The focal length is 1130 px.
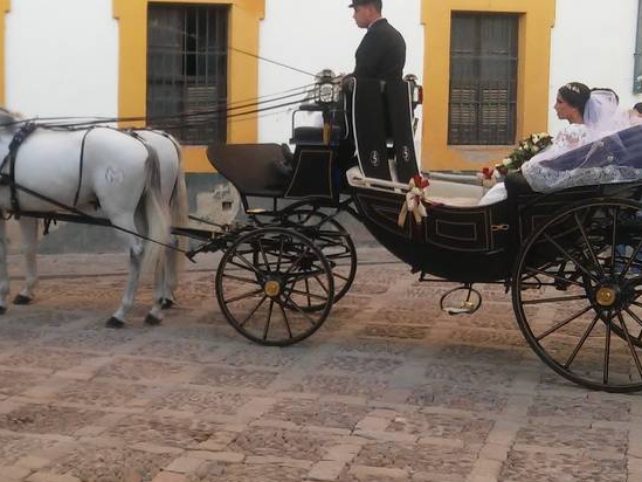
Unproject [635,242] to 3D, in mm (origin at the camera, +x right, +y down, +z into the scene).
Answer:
(1700, 6, 6271)

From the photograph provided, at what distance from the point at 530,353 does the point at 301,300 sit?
202cm

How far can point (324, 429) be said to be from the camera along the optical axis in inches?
217

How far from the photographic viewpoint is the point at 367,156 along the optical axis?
277 inches

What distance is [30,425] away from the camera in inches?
216

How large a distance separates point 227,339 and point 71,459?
2608 mm

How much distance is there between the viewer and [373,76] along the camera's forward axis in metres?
7.24

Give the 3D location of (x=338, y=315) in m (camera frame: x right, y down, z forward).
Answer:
(0.13, 0.55, 8.52)

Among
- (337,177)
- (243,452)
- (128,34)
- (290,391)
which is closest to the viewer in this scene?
(243,452)

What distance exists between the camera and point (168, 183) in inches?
324

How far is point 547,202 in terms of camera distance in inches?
250

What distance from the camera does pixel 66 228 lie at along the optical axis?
1163 centimetres

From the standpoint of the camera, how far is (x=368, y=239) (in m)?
12.6

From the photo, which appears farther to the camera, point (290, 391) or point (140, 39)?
point (140, 39)

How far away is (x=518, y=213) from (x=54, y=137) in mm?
3576

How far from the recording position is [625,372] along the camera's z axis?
6766 millimetres

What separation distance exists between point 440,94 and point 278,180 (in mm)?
5341

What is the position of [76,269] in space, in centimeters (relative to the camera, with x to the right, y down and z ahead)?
(-233, 28, 1071)

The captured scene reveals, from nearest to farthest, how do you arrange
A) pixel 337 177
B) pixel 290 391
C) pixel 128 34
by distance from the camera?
pixel 290 391, pixel 337 177, pixel 128 34

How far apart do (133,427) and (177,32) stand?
7.12m

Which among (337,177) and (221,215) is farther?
(221,215)

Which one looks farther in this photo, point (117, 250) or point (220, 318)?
point (117, 250)

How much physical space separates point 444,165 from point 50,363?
6.69 meters
